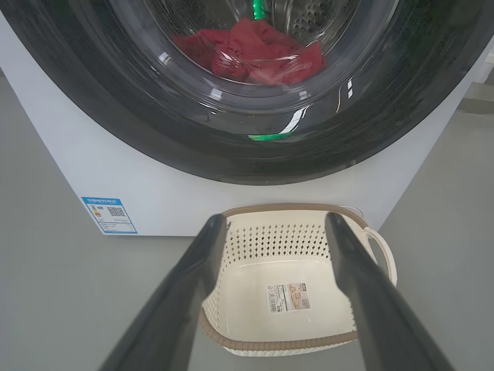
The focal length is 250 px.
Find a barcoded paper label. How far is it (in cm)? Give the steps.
Position in the image: (287, 297)
Endpoints: (267, 299), (307, 295)
Size in pixels = sqrt((307 - 267)**2 + (299 - 295)**2) = 40 px
Real size ~ 8.0 cm
Distance = focal length * real size / size in pixels = 250 * 8.0 / 40 = 50.0 cm
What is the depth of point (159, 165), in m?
0.395
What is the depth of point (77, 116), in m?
0.330
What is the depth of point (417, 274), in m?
0.561
